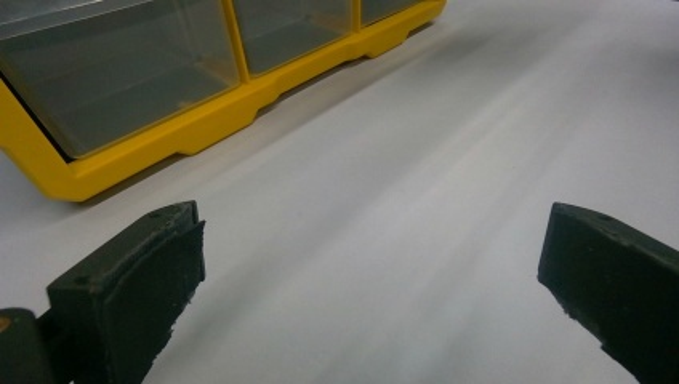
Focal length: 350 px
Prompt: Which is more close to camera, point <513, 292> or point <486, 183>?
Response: Point <513, 292> is in front.

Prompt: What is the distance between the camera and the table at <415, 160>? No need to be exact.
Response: 223 millimeters or so.

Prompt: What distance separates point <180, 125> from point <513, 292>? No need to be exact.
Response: About 206 millimeters apart.

